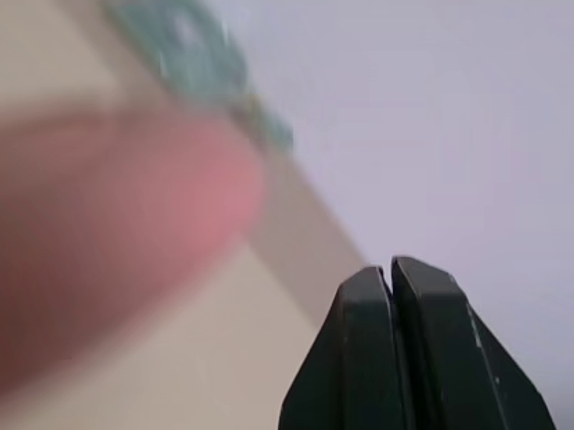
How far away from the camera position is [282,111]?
61.9cm

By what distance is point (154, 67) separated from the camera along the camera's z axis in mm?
491

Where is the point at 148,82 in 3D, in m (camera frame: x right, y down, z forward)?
(-0.117, -0.113, 0.484)

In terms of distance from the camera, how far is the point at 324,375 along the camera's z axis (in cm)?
6.8

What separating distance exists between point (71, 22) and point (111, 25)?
0.041 metres

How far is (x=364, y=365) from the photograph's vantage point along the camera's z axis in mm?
65

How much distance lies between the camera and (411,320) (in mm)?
73

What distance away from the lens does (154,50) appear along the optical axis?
0.507m

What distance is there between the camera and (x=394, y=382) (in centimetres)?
6.3

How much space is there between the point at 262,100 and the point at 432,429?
0.578 metres

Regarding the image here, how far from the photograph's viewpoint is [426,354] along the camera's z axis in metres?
0.065

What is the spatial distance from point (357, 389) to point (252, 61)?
0.565 meters

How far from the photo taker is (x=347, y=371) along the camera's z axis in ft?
0.212

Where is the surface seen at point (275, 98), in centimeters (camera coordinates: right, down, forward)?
(-1.1, -12.7, 61.2)

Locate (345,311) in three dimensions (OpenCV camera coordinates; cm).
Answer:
(0.8, 1.4, 7.5)
